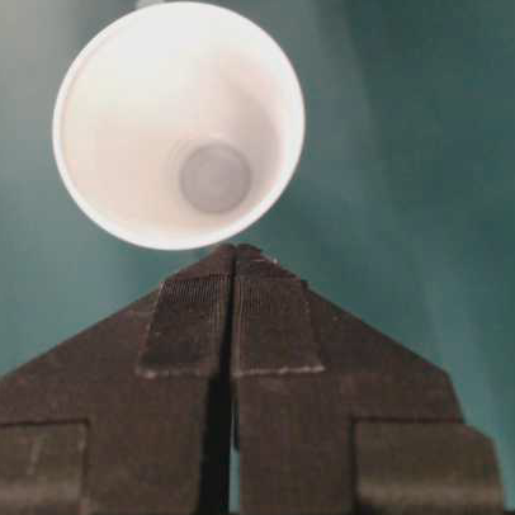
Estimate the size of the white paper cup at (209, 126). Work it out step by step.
Real span ≈ 8.0 cm
Opposite edges: (52, 126), (305, 126)
Span in the image = 305 − 52 = 253 px
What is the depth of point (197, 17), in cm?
26.5
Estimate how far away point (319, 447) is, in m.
0.088
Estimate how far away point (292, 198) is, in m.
0.324
